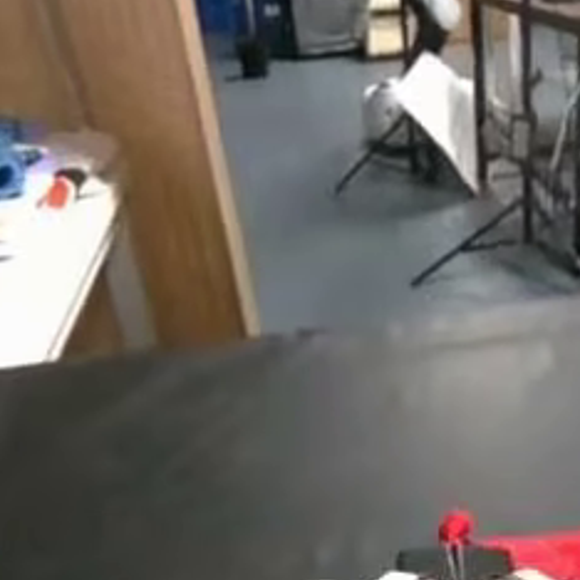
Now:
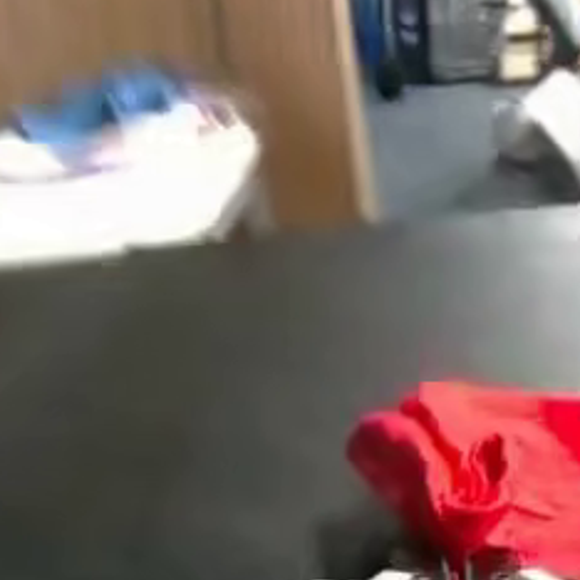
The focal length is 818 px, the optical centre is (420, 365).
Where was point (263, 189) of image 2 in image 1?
[122, 232]
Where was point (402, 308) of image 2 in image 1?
[279, 477]
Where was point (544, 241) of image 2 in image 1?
[418, 370]
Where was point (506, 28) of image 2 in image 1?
[370, 6]
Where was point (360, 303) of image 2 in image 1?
[236, 470]
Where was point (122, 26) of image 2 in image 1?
out of view
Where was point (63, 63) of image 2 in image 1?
out of view
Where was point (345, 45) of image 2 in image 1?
[202, 105]
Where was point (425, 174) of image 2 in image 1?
[295, 162]
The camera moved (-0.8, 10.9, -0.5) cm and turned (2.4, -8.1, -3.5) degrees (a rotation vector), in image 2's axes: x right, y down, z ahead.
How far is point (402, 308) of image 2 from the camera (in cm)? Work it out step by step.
In image 1: (279, 477)
Lens distortion: small
With the camera's turn undone = (279, 477) rotated by (-2.4, 8.1, 3.5) degrees = (388, 505)
Parallax in y = 505 − 308 = 197 px
Pixels from centre = 505 − 365 = 140 px
Depth = (focal length × move down − pixels from centre × move ahead) ÷ parallax = (818 × 10.9 − 140 × (-0.5)) ÷ 197 = (8916.2 − (-70)) ÷ 197 = 8986.2 ÷ 197 = 45.6 cm
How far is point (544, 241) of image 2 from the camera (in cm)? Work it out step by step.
In image 1: (418, 370)
Lens distortion: small
With the camera's turn undone = (418, 370) rotated by (-2.4, 8.1, 3.5) degrees = (533, 408)
Parallax in y = 408 − 241 = 167 px
Pixels from centre = 408 − 365 = 43 px
Depth = (focal length × move down − pixels from centre × move ahead) ÷ parallax = (818 × 10.9 − 43 × (-0.5)) ÷ 167 = (8916.2 − (-21.5)) ÷ 167 = 8937.7 ÷ 167 = 53.5 cm
